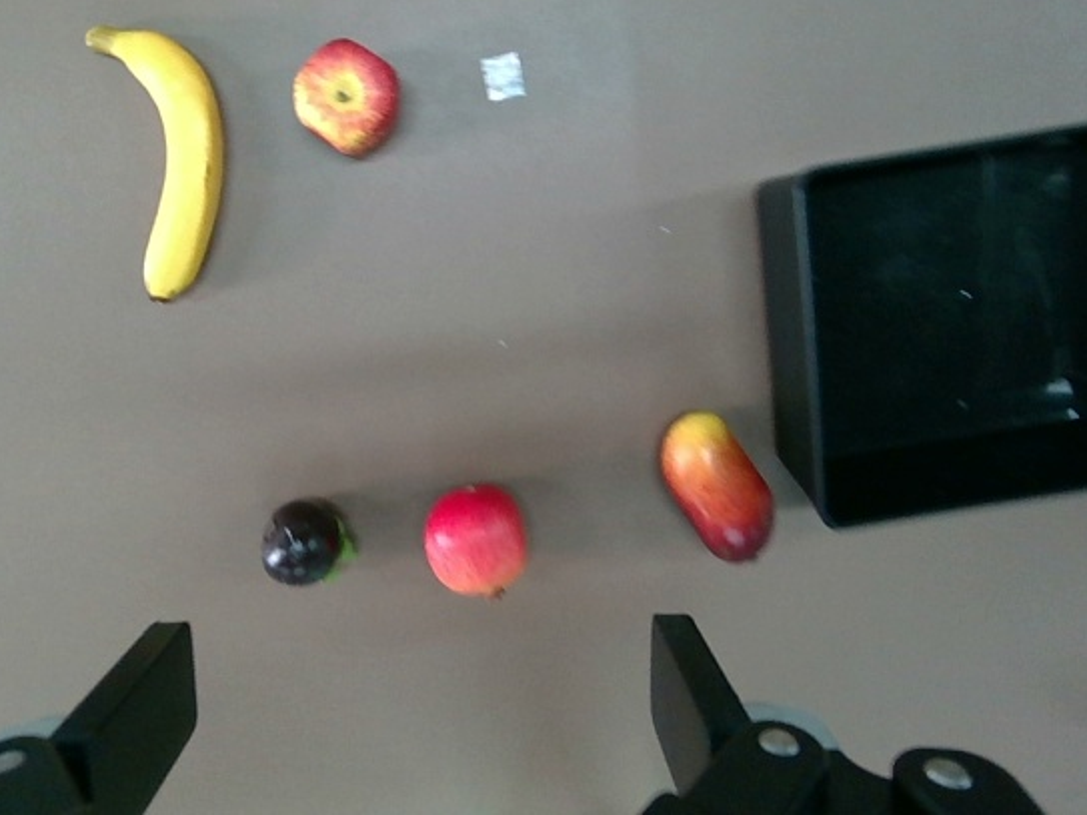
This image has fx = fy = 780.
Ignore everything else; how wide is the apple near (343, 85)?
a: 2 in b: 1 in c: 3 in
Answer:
c
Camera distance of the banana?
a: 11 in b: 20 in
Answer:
b
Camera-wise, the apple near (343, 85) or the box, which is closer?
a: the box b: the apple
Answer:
b
